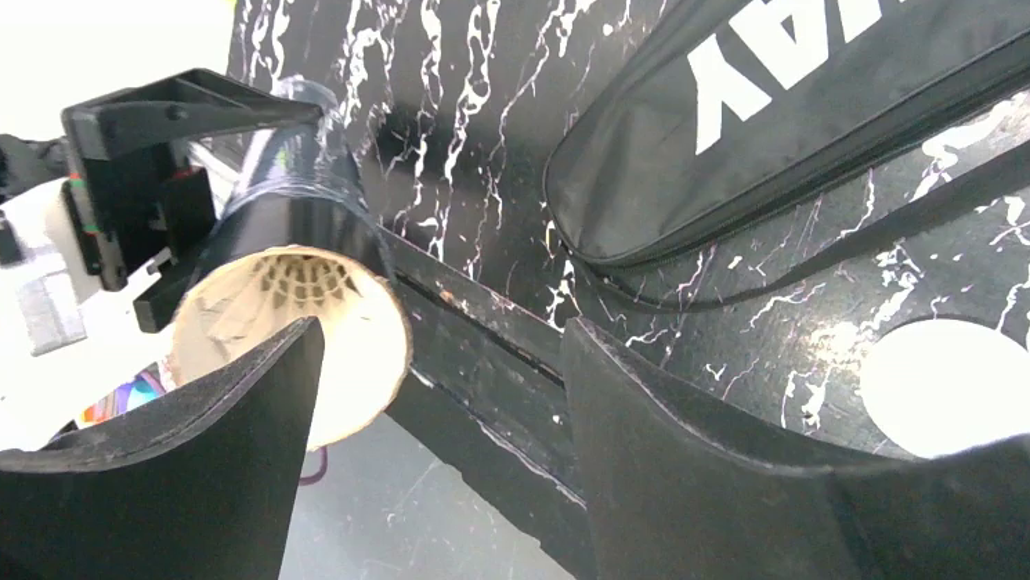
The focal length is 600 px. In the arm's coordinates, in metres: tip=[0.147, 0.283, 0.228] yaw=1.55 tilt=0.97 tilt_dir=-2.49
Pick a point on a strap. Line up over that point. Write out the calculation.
Strap: at (1001, 175)
Spot straight below the gripper: (724, 245)
Error right in the image ≈ 0.101 m
Error up in the image ≈ 0.038 m
Image right, in the arm's axes = (cos(yaw), sin(yaw)) = (cos(1.55), sin(1.55)) = (0.021, 1.000)
Image up, in the arm's axes = (-sin(yaw), cos(yaw)) = (-1.000, 0.021)
Move = error right × image right + error up × image up = 0.101 × (0.021, 1.000) + 0.038 × (-1.000, 0.021) = (-0.036, 0.102) m
Goal = tip + move = (0.147, 0.283) + (-0.036, 0.102) = (0.111, 0.385) m
Length of the move = √((-0.036)² + 0.102²) = 0.108 m
Lined up already (within 0.02 m)? 0.108 ≥ 0.02, so no
